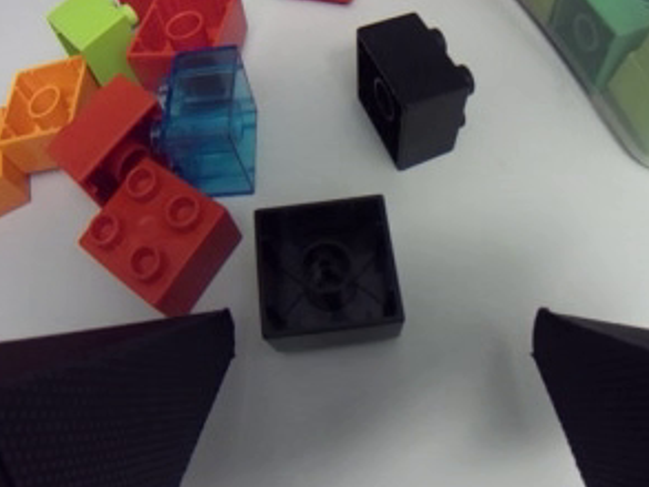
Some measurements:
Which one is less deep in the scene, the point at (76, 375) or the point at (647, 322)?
The point at (76, 375) sits closer.

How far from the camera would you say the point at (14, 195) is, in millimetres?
148 millimetres.

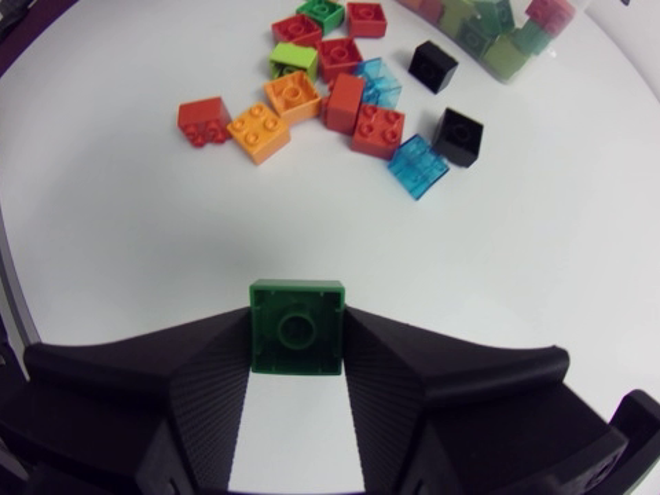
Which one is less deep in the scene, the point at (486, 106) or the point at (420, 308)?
The point at (420, 308) sits closer.

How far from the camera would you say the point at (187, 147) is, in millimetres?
211 millimetres.

